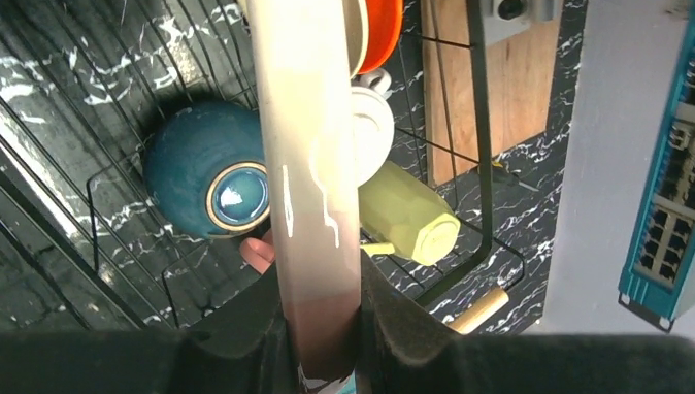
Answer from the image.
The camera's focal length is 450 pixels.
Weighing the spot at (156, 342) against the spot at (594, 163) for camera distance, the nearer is the spot at (156, 342).
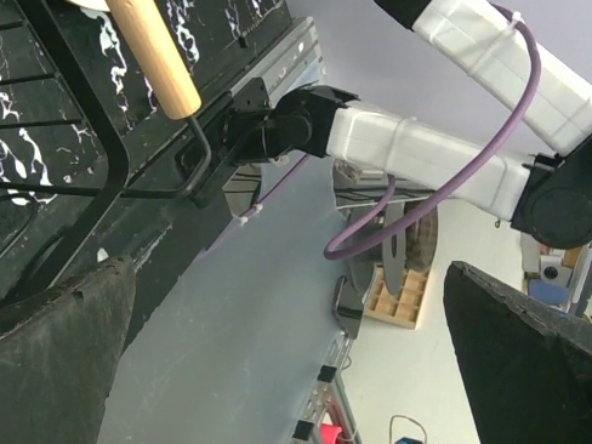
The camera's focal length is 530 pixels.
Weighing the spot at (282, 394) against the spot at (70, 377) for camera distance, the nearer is the spot at (70, 377).
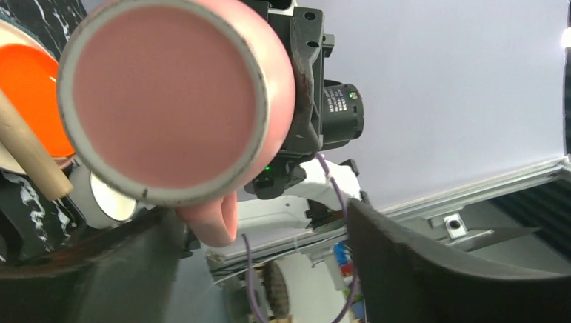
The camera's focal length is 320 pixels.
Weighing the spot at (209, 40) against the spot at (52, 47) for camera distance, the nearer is the spot at (209, 40).
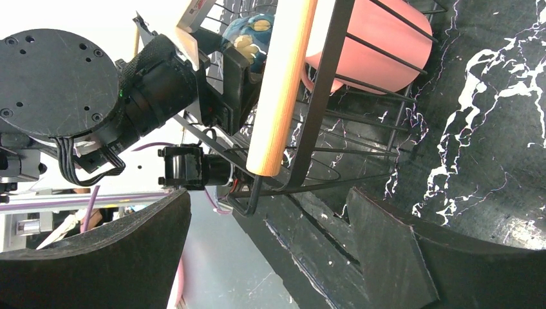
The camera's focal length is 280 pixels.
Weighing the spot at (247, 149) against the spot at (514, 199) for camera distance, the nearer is the spot at (514, 199).
